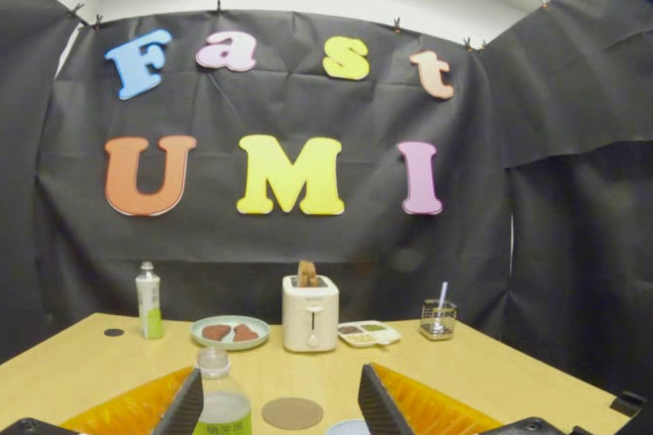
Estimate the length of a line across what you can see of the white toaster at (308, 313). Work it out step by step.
True size ≈ 12.4 cm
Edges: (282, 313), (339, 313)
Size in pixels = 339 - 282 = 57 px
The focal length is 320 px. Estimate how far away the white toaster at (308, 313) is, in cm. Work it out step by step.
Depth = focal length × true size / size in pixels = 320 × 12.4 / 57 = 69.6 cm
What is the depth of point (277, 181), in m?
0.99
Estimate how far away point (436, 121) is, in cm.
104.5
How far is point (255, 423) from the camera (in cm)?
37.4
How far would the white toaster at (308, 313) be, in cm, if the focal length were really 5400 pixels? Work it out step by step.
Depth = focal length × true size / size in pixels = 5400 × 12.4 / 57 = 1174.7 cm
